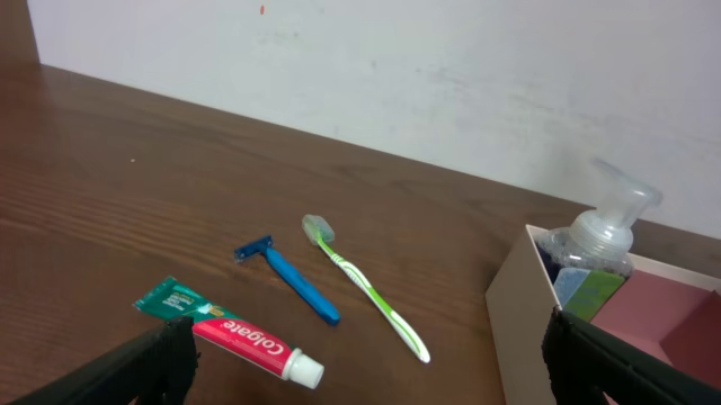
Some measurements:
* **closer to camera (the surface at (149, 61) vs the surface at (113, 288)):** the surface at (113, 288)
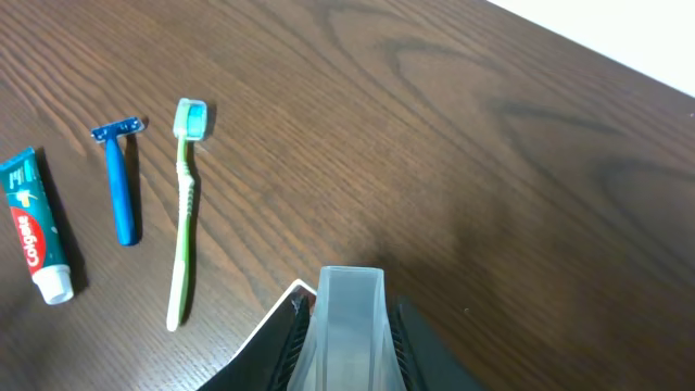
* **closer to camera (the surface at (624, 241) vs the surface at (134, 166)):** the surface at (624, 241)
